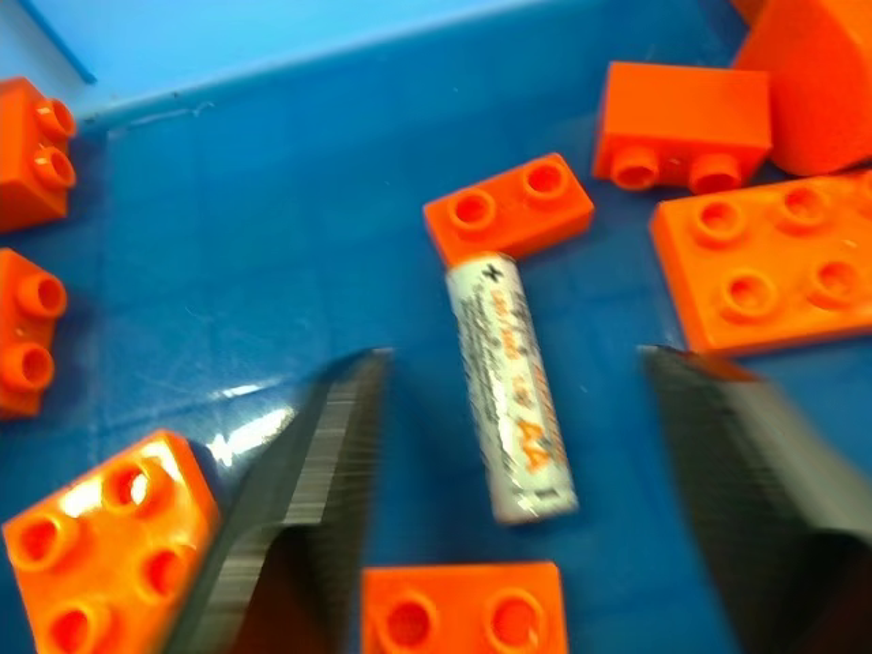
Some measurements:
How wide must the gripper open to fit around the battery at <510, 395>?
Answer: 1.5 cm
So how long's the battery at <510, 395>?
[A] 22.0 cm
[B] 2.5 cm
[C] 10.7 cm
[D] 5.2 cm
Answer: [D]
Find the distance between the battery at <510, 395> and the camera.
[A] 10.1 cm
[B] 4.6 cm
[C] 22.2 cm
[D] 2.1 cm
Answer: [A]
